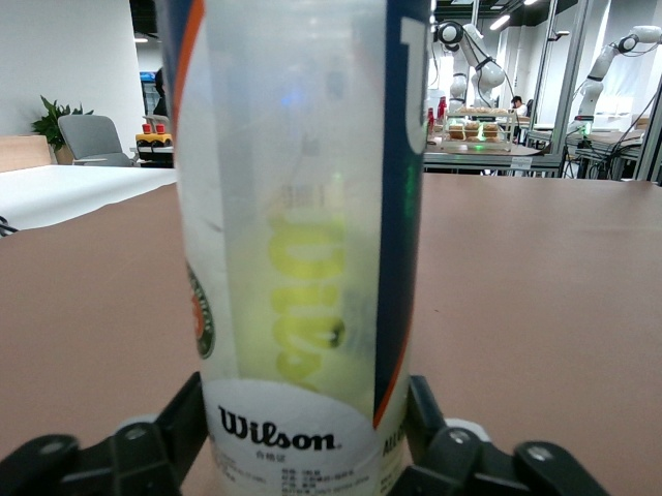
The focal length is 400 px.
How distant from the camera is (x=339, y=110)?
0.085 metres

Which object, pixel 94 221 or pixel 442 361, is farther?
pixel 94 221

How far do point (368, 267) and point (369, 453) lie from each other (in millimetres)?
58

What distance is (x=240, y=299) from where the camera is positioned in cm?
9.8

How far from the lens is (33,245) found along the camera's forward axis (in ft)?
1.695

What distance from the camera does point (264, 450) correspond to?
0.111 meters

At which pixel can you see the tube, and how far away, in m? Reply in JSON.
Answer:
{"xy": [300, 259], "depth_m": 0.093}

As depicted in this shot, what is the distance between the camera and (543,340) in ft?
1.053

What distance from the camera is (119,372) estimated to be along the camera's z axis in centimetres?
27.5

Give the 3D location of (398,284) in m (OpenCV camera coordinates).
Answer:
(0.017, 0.008, 0.104)

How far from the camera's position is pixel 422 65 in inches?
3.60

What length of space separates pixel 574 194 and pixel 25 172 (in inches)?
55.58

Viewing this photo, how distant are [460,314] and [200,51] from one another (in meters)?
0.327

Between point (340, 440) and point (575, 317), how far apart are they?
1.071ft

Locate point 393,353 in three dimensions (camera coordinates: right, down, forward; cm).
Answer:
(1.6, 2.8, 11.0)

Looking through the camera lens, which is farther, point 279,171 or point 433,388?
point 433,388

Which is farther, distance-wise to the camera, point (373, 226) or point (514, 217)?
point (514, 217)

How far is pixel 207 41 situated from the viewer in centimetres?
8.2
